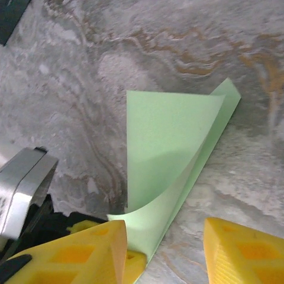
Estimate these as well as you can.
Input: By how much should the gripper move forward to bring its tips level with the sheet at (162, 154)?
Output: about 0.077m
